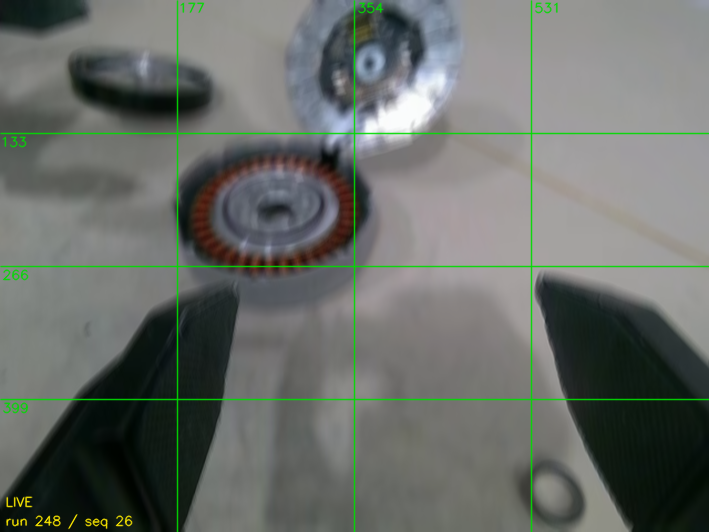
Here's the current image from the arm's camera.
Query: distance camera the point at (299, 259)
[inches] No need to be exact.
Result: Approximately 7 in
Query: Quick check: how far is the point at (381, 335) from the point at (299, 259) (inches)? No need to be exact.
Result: Approximately 2 in
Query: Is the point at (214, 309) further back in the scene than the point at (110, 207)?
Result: Nope
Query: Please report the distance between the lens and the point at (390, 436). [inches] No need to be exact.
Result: Approximately 6 in
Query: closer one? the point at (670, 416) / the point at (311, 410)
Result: The point at (670, 416)
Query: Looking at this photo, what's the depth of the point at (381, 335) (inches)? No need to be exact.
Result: Approximately 7 in
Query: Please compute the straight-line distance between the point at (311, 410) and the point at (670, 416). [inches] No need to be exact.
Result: Approximately 5 in
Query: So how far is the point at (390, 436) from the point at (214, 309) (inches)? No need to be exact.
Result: Approximately 4 in
